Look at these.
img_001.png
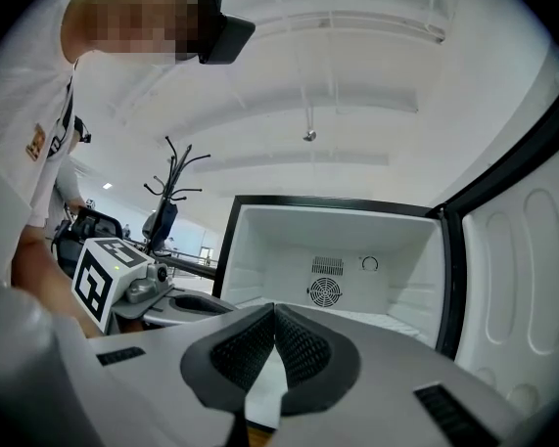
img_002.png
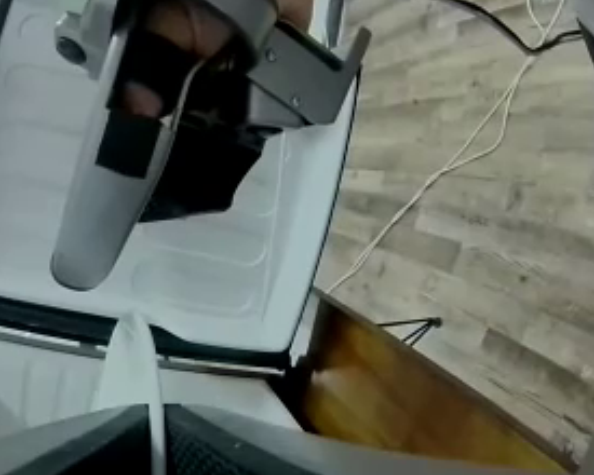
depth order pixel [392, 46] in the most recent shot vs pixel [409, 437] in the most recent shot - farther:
pixel [392, 46] in the most recent shot
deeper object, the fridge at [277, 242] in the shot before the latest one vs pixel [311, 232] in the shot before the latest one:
fridge at [277, 242] in the shot before the latest one
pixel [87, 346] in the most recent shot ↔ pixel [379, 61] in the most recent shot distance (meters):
1.8
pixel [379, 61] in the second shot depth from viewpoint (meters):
1.7
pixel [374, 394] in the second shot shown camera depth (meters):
0.4
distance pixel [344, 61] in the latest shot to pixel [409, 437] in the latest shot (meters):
0.3
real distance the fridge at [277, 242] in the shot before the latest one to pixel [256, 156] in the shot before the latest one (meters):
3.6
